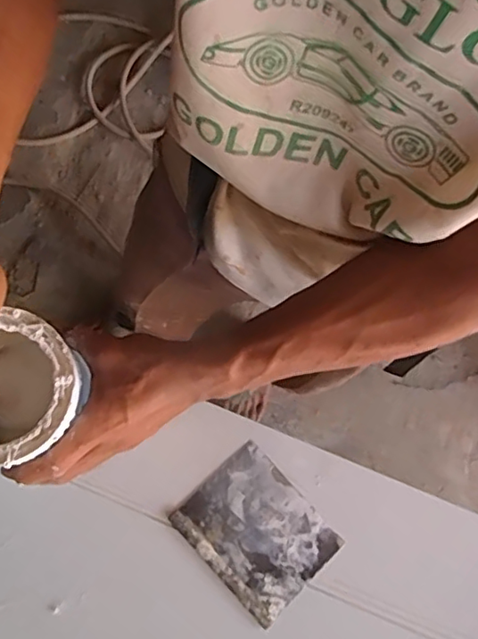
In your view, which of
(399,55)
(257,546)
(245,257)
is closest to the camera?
(399,55)

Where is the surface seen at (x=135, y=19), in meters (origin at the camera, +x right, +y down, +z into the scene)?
(-0.283, -0.797, 1.546)

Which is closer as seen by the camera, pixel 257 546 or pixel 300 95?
pixel 300 95

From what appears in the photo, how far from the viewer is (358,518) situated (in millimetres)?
521

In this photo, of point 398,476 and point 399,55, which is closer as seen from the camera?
point 399,55

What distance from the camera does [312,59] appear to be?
33.1 centimetres

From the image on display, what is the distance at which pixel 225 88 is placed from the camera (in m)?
0.346

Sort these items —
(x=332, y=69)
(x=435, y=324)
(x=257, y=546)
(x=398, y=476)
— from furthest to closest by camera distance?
(x=398, y=476)
(x=257, y=546)
(x=435, y=324)
(x=332, y=69)

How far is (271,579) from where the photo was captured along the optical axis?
490mm

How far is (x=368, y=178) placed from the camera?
387 millimetres

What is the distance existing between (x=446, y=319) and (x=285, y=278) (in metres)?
0.194

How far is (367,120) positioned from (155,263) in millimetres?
438

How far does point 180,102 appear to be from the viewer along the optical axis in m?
0.374

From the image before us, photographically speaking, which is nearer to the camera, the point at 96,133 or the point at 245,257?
the point at 245,257

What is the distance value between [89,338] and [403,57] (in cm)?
28.7

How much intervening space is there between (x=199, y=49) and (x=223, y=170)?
9.6 cm

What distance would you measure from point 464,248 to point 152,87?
1.341 meters

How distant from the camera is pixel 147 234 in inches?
29.04

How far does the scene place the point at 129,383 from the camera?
0.425 meters

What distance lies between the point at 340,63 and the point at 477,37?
0.280 feet

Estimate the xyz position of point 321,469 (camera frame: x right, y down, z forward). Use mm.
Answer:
(71, 135, 518)

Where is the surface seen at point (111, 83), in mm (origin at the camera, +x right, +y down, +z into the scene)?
(-335, -608, 1492)

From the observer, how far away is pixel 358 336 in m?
0.400
